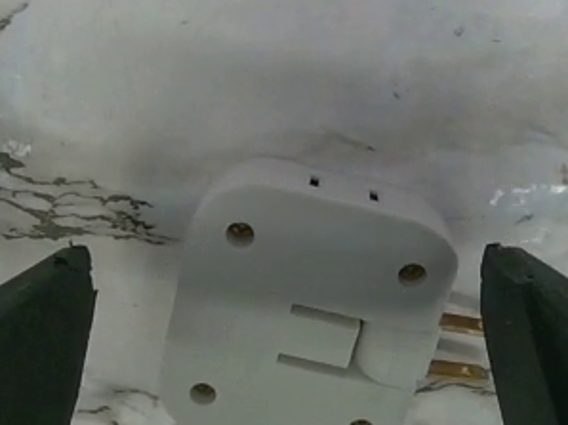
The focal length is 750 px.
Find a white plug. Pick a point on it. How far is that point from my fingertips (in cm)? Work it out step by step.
Where the fingertips would meet: at (290, 265), depth: about 14.9 cm
White plug: at (317, 277), depth: about 15.4 cm
Forward = object depth - fingertip depth = 15.4 - 14.9 = 0.5 cm
Right of the fingertips: about 0.5 cm
Down from the fingertips: about 0.3 cm
Total distance = sqrt(forward^2 + right^2 + down^2) = sqrt(0.5^2 + 0.5^2 + 0.3^2) = 0.8 cm
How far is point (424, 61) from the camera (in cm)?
15.4
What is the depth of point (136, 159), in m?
0.162
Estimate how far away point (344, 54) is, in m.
0.154
